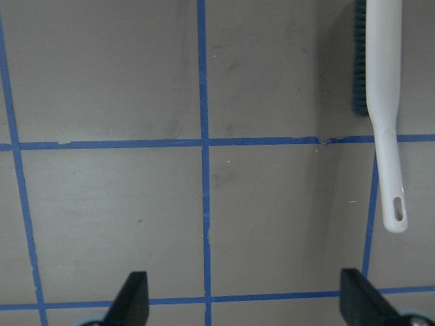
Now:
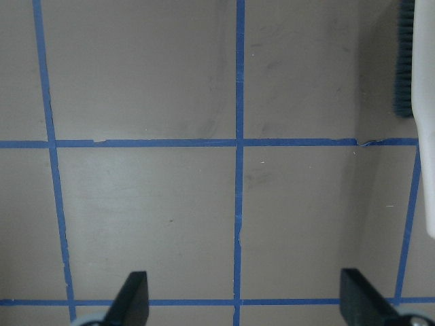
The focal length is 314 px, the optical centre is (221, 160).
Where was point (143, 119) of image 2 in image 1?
[108, 121]
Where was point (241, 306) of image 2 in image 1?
[212, 303]
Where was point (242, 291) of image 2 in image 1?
[213, 288]
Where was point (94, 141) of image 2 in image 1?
[59, 143]
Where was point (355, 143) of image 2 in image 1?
[317, 141]
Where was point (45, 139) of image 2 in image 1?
[9, 142]
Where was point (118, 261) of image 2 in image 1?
[87, 262]
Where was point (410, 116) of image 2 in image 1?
[367, 114]
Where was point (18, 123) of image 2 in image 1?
out of view
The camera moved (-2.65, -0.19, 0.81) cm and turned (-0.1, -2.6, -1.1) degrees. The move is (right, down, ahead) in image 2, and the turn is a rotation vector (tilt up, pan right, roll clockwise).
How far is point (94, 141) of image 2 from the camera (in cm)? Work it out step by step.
Same point in image 1: (59, 143)
Lens distortion: small
Corrected for the turn = (59, 143) rotated by (0.1, 2.6, 1.1) degrees = (77, 140)
Shift in x = 77 - 94 = -17 px
Pixels from centre = 77 - 221 = -144 px
Depth = (focal length × move right - pixels from centre × move ahead) / shift = (314 × (-2.65) - (-144) × 0.81) / (-17) = (-832.1 - (-116.64)) / (-17) = -715.46 / (-17) = 42.1 cm
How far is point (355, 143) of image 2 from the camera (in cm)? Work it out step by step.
Same point in image 1: (317, 141)
Lens distortion: small
Corrected for the turn = (317, 141) rotated by (0.1, 2.6, 1.1) degrees = (333, 142)
Shift in x = 333 - 355 = -22 px
Pixels from centre = 333 - 221 = 112 px
Depth = (focal length × move right - pixels from centre × move ahead) / shift = (314 × (-2.65) - 112 × 0.81) / (-22) = (-832.1 - 90.72) / (-22) = -922.82 / (-22) = 41.9 cm
